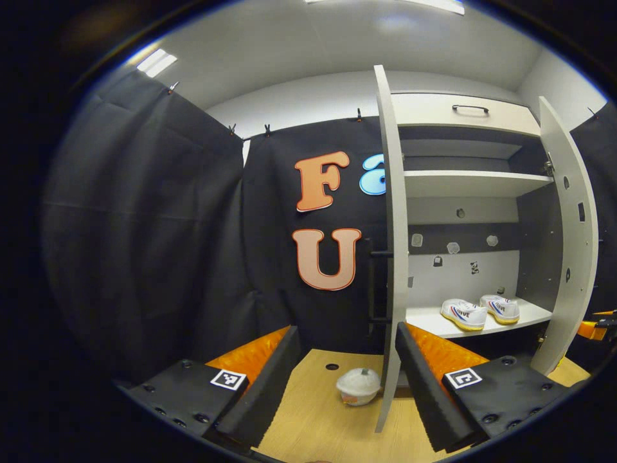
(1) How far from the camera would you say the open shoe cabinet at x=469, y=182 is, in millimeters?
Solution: 428
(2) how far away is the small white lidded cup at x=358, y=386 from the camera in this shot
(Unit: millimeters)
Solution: 389
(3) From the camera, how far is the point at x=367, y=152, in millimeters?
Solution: 893
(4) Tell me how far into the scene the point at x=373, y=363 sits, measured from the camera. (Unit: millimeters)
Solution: 701
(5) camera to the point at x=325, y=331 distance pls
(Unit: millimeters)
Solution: 898
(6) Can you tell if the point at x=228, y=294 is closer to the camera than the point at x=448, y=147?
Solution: no
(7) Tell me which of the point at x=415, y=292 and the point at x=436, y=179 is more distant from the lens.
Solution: point at x=415, y=292
